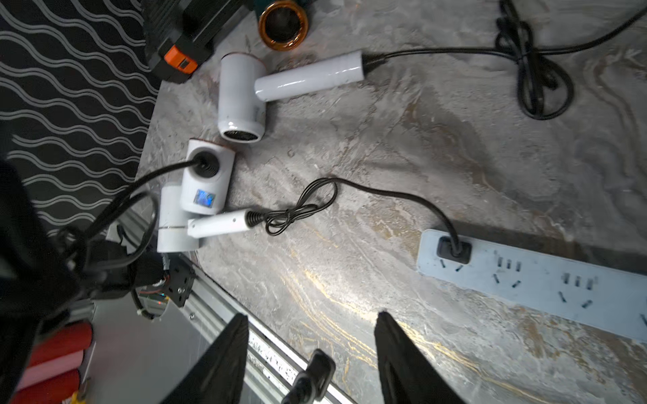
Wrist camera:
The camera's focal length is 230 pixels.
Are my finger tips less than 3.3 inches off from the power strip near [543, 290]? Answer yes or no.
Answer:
No
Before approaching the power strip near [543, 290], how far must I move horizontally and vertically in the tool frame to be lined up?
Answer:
Right 7.4 inches and down 2.3 inches
